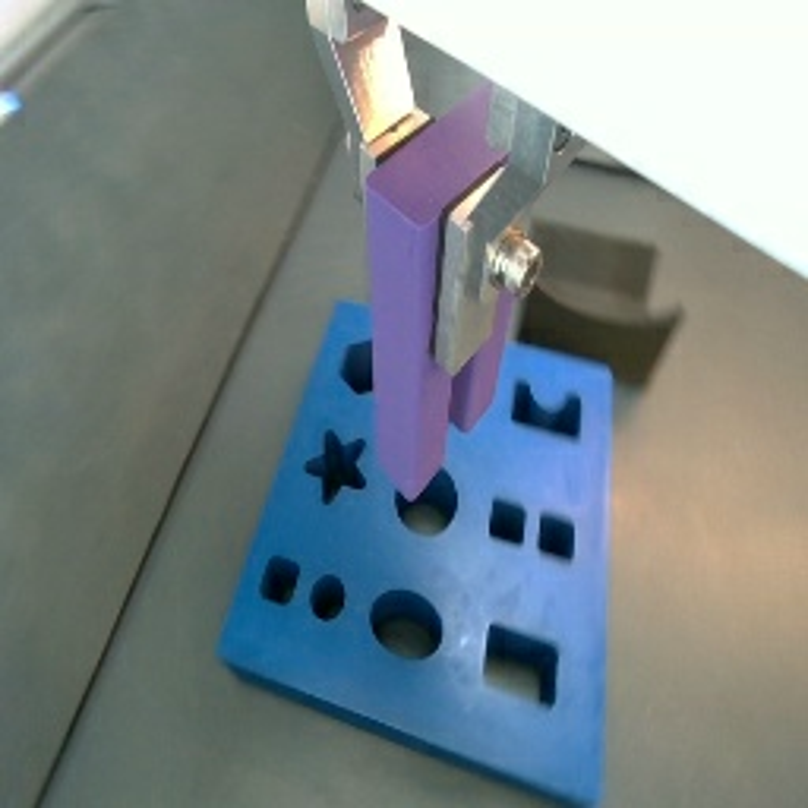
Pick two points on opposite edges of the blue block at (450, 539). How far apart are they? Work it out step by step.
True size ≈ 22.4 cm
Edges: (277, 481), (606, 591)
Apparent size = √((606 − 277)² + (591 − 481)²) = 347 px
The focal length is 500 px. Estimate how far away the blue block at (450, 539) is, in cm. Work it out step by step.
Distance = focal length × true size ÷ apparent size = 500 × 22.4 ÷ 347 = 32.3 cm
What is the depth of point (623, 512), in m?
0.38
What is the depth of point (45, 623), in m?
0.32
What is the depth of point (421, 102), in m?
0.58
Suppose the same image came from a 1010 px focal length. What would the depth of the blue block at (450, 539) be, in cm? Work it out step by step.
Distance = focal length × true size ÷ apparent size = 1010 × 22.4 ÷ 347 = 65.2 cm
